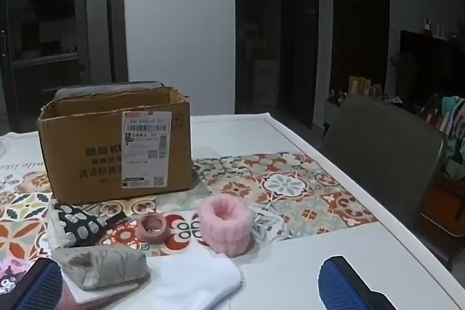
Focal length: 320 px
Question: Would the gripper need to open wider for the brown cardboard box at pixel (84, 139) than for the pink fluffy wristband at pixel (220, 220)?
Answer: Yes.

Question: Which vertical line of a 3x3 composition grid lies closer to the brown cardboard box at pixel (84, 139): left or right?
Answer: Left.

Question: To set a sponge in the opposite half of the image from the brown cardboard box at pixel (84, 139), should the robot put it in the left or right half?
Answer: Right.

